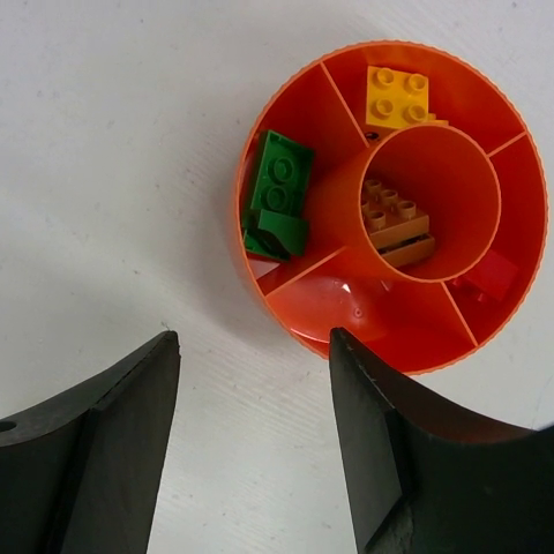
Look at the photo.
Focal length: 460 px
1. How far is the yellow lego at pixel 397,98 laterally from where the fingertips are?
right: 66 mm
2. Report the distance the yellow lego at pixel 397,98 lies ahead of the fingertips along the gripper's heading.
around 123 mm
